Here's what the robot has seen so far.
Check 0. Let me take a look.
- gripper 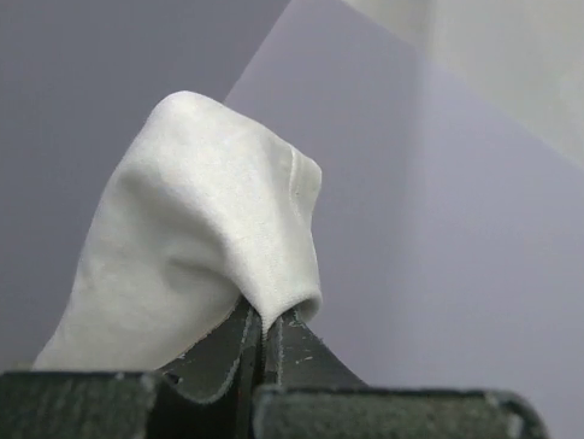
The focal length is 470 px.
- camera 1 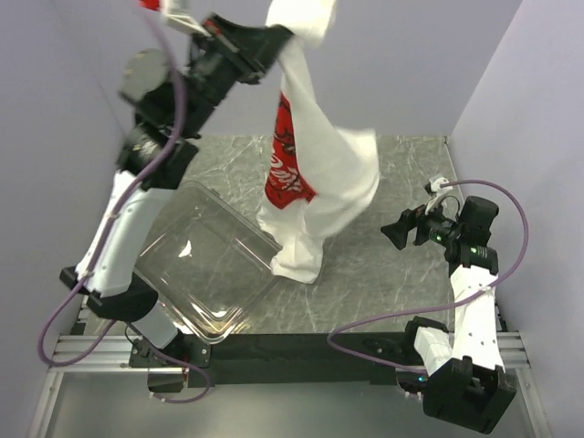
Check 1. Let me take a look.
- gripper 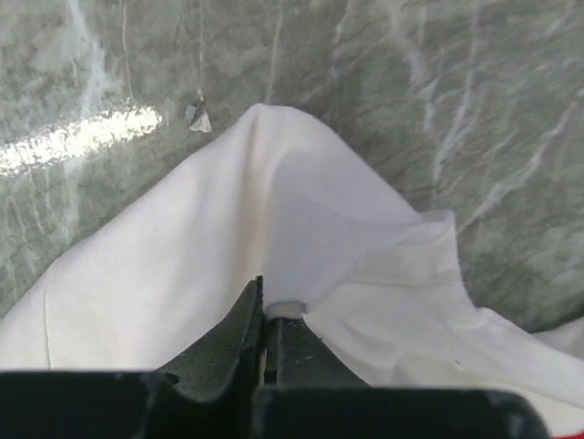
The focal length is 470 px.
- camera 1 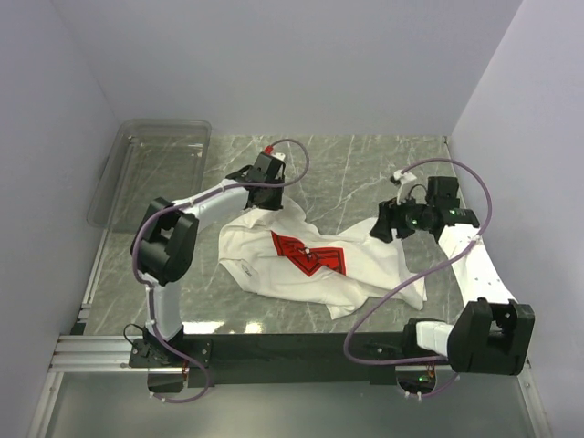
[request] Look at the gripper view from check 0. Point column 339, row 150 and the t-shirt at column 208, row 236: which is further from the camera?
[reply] Point column 339, row 150.
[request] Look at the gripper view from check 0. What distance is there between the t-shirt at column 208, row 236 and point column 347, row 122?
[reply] Around 66.3 cm.
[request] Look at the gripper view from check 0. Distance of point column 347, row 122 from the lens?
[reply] Around 76.7 cm.
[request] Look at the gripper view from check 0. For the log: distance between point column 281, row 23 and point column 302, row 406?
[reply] Around 85.3 cm.
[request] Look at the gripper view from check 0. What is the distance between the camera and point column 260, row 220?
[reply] Around 13.5 cm.
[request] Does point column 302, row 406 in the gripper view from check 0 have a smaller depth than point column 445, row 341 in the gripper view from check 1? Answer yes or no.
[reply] Yes.
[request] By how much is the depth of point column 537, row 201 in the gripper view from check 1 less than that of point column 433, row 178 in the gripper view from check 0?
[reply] 49.7 cm.
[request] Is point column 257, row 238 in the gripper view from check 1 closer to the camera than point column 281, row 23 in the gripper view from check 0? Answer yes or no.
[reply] Yes.
